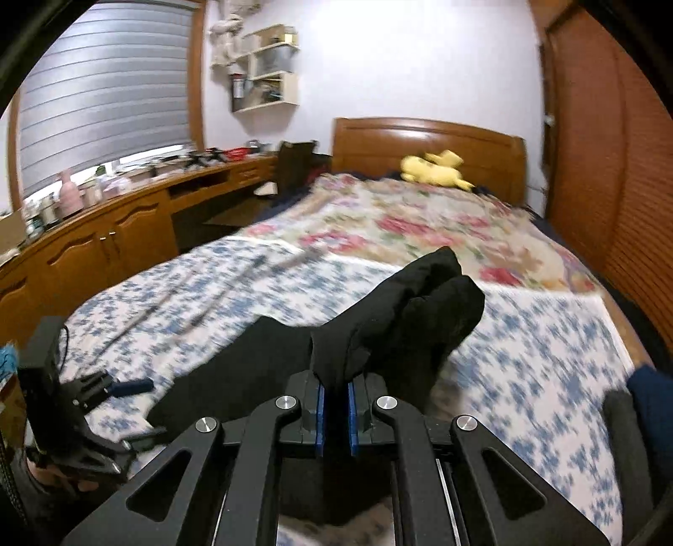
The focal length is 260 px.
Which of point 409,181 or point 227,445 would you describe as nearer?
point 227,445

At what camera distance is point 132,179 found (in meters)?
1.092

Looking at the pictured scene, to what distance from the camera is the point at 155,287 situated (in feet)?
1.898

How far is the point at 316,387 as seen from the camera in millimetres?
95

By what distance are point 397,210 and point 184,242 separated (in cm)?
110.4

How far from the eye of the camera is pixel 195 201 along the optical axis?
3.997 feet

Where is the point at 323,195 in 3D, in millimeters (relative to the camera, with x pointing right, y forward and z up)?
(-60, 1315, 495)

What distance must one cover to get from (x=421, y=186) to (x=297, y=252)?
1011 millimetres

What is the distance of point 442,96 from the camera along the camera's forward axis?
4.216 ft

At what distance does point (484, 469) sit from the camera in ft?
0.163

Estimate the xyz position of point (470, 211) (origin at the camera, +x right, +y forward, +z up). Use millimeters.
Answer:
(658, 1135, 389)

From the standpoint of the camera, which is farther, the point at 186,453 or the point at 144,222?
the point at 144,222

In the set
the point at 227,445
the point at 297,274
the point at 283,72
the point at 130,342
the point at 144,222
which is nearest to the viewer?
the point at 227,445

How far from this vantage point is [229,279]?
1.979 feet

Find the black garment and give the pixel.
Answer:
(378, 318)

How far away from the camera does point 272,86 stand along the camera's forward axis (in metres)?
1.476

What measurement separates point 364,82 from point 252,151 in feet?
3.270

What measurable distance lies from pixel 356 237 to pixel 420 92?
134.6 centimetres
